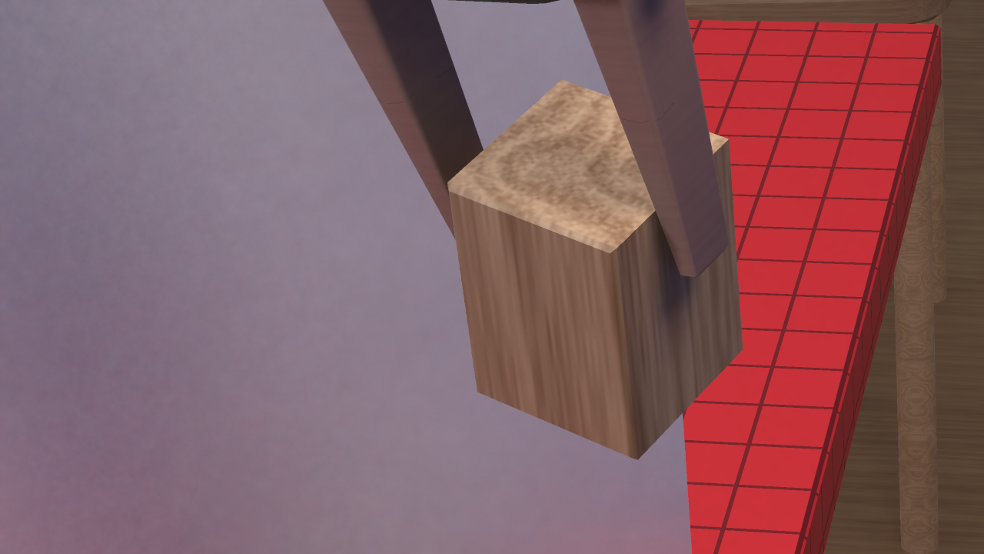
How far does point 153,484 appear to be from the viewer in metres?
0.825

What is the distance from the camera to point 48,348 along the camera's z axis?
0.793m

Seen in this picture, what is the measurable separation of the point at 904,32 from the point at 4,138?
584 millimetres

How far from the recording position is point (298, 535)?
0.854 metres

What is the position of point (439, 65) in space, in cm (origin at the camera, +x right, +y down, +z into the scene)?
(-1.2, -4.6, 66.9)

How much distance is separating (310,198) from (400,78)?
15.5cm

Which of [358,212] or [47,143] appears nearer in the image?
[47,143]

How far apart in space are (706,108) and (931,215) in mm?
964

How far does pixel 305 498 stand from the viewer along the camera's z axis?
0.850 meters

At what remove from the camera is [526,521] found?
2.922 ft

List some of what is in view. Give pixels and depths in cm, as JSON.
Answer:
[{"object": "block", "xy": [586, 278], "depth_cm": 63.8}]

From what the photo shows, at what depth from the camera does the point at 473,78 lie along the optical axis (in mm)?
821

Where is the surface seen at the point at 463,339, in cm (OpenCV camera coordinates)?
(-0.8, 1.8, 85.4)

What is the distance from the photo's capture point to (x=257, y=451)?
2.744 feet

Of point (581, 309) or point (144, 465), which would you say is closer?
point (581, 309)

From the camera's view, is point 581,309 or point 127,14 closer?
point 581,309

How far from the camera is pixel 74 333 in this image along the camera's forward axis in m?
0.795

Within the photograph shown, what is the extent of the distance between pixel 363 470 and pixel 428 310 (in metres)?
0.050
